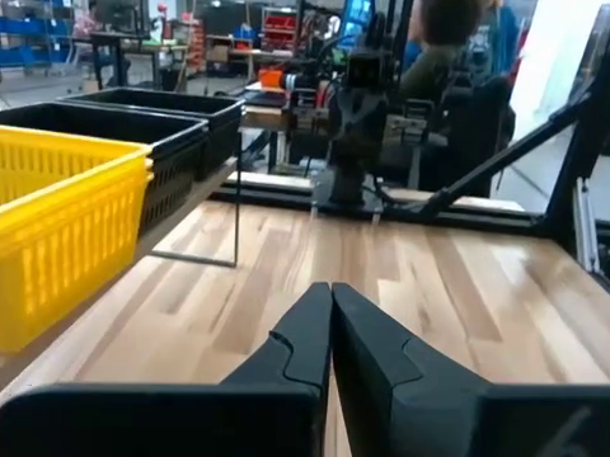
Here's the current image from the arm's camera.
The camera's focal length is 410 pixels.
Q1. What is the depth value of the point at column 233, row 69 in feet?
A1. around 15.5 feet

Q2. What is the depth value of the point at column 219, row 300 in feet?
A2. around 1.6 feet

Q3. What is the depth value of the point at column 235, row 55 in feet?
A3. around 15.4 feet

Q4. What is the depth value of the point at column 392, row 34 in feet?
A4. around 1.8 feet

Q5. What is the depth value of the point at column 67, row 41 in feet?
A5. around 15.0 feet

Q6. What is the depth value of the point at column 444, row 323 in feet?
A6. around 1.6 feet

Q7. Along the viewing direction, how far away is the point at column 71, row 79 in feet?
A7. around 14.9 feet

